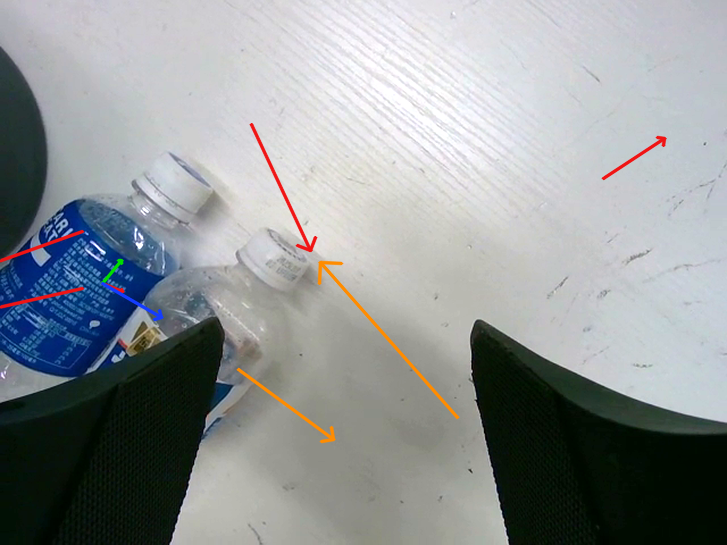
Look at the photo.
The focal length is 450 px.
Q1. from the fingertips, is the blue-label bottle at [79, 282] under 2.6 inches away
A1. No.

